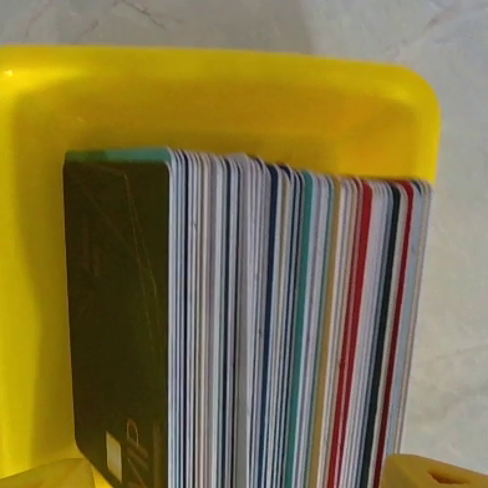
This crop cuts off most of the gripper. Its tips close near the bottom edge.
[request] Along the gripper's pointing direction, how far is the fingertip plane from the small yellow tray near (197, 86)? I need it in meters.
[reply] About 0.037 meters along the axis.
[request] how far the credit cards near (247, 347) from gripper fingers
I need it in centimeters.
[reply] The gap is 2.6 centimeters.
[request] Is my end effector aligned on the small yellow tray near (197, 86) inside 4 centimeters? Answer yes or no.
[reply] no
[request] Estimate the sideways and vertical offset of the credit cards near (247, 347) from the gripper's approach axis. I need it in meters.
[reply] Move the gripper 0.002 meters right and 0.021 meters up.
